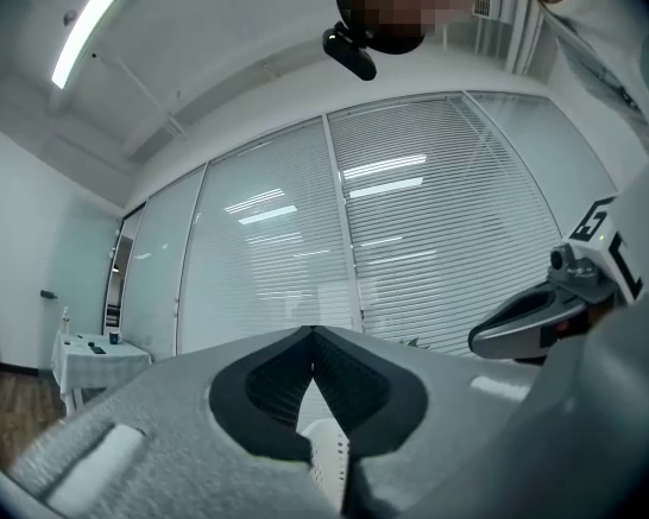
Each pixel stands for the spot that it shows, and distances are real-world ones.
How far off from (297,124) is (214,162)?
2.788ft

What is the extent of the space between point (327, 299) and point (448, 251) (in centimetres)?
58.1

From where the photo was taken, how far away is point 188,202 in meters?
1.280

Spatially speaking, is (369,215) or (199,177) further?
(199,177)

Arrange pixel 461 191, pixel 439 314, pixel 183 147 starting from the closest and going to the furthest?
pixel 439 314 → pixel 461 191 → pixel 183 147

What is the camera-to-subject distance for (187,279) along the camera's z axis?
1.047 m

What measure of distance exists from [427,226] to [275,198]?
0.847m

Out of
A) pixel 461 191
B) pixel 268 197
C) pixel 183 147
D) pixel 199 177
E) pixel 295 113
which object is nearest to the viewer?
pixel 461 191

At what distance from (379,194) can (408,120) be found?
65.3cm

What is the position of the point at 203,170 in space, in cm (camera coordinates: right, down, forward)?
(-111.6, -80.7, 133.5)

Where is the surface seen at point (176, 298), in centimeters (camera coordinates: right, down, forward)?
(-101.7, 29.6, 102.4)

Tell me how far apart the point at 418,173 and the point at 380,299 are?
2.221ft

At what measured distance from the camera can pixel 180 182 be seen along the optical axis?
1440 mm

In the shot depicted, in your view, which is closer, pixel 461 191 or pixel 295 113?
pixel 461 191

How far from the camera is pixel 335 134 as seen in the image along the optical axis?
1038 millimetres

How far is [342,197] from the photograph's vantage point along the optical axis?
2.914 feet

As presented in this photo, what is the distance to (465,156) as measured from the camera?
30.58 inches

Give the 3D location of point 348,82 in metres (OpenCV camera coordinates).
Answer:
(0.237, -1.567, 1.155)

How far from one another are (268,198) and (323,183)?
0.362 m

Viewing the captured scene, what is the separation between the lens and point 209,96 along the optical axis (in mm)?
1554

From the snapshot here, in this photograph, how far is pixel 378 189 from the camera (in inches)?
33.98

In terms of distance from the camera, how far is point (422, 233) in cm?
75.6

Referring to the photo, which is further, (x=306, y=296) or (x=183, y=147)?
(x=183, y=147)
